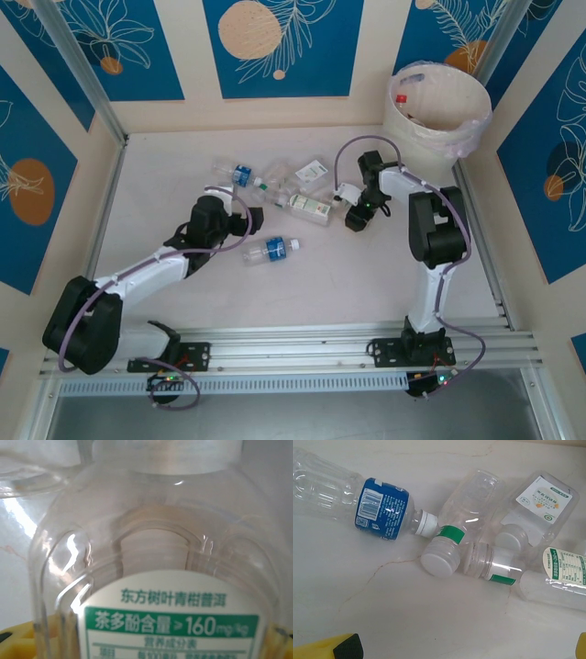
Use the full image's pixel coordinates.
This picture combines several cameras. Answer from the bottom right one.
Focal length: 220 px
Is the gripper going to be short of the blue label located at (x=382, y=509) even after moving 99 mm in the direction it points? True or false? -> True.
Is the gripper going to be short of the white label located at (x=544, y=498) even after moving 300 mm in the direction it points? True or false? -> False.
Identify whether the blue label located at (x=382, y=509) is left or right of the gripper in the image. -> Left.
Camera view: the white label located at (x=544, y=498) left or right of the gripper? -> Right.
